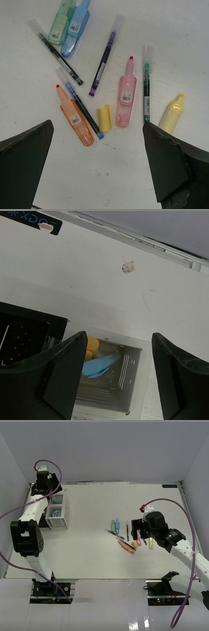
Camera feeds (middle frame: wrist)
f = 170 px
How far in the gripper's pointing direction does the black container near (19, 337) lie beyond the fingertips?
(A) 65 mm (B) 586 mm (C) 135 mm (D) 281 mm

(A)

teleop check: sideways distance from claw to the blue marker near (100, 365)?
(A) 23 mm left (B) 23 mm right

(A)

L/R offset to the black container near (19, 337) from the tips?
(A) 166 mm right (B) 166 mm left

(B)

